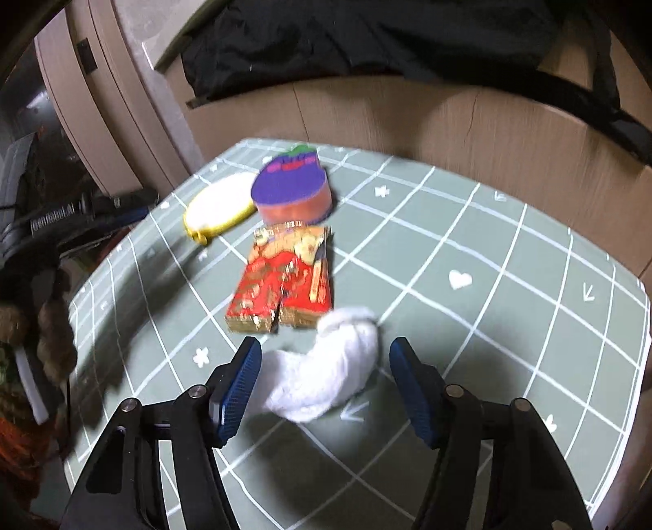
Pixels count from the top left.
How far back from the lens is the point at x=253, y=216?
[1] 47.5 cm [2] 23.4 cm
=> [2] 23.4 cm
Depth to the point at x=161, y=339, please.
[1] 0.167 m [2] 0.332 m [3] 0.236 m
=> [1] 0.167 m
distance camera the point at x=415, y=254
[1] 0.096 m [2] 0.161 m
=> [2] 0.161 m
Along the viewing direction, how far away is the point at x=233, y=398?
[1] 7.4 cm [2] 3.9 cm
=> [1] 7.4 cm
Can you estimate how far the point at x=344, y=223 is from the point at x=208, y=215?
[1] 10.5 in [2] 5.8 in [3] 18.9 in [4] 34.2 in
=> [2] 5.8 in
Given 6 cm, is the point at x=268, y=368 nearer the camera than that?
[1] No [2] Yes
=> [1] No
